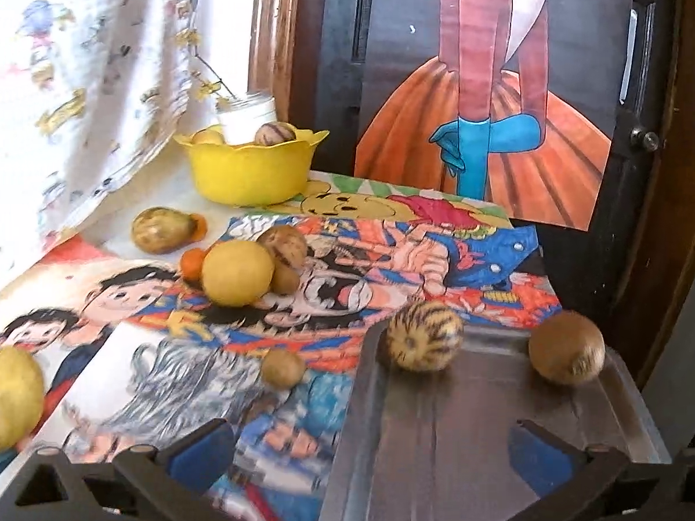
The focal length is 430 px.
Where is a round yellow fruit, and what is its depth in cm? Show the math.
Pixel: (236, 272)
Edge pixels: (237, 240), (237, 307)
Apparent size = 307 − 240 = 67 px
Actual size ≈ 5.5 cm
Distance from the camera = focal length × actual size / apparent size = 430 × 5.5 / 67 = 35.3 cm
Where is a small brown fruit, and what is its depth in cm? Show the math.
Pixel: (282, 368)
Edge pixels: (261, 364), (303, 376)
Apparent size = √((303 − 261)² + (376 − 364)²) = 44 px
Actual size ≈ 2.8 cm
Distance from the camera = focal length × actual size / apparent size = 430 × 2.8 / 44 = 27.4 cm
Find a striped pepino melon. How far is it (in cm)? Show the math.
Pixel: (425, 336)
Edge pixels: (385, 335), (463, 338)
Apparent size = √((463 − 385)² + (338 − 335)²) = 78 px
Actual size ≈ 5.3 cm
Distance from the camera = focal length × actual size / apparent size = 430 × 5.3 / 78 = 29.2 cm
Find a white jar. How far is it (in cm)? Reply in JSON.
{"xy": [248, 115], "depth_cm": 49.9}
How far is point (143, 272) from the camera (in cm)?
38.7
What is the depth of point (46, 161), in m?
0.276
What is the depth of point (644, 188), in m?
0.890
